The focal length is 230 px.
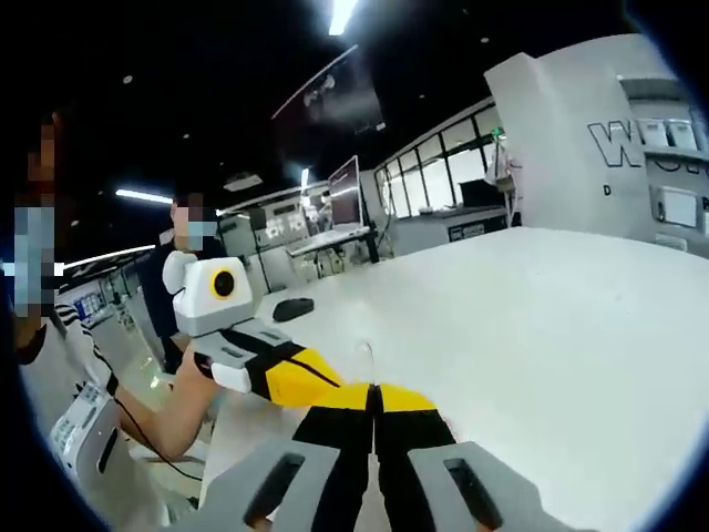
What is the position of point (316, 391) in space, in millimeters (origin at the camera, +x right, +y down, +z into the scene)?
(-33, 74, 135)

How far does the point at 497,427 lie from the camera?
0.146 m

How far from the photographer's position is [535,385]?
0.171 m

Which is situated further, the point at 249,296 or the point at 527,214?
the point at 527,214

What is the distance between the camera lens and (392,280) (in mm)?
617

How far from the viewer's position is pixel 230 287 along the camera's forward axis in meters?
0.186

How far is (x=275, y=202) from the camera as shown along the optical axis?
4832mm

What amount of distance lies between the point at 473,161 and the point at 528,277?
4244mm

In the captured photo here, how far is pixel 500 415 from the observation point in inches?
6.20

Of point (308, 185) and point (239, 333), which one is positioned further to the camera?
point (308, 185)

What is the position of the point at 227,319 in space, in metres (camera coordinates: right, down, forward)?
(-0.129, 0.040, 0.185)

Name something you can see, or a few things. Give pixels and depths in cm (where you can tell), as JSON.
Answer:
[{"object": "table", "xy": [554, 321], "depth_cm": 25.2}, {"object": "bag", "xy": [362, 355]}, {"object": "dark computer mouse", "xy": [291, 308], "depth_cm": 50.2}, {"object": "person", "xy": [191, 249]}]

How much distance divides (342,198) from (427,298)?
1.867ft

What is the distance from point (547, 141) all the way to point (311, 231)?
4.713m

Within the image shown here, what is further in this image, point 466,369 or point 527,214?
point 527,214

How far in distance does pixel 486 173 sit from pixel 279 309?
2.875 m

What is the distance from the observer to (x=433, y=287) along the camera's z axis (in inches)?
19.86

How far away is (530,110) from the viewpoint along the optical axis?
1.712 m
